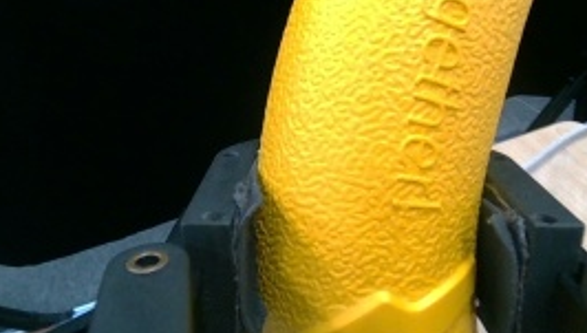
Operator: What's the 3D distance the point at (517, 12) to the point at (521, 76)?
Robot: 1671 mm
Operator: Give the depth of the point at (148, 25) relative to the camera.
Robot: 1118 mm
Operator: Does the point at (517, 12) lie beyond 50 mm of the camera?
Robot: Yes
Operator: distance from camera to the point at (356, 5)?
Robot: 72 mm
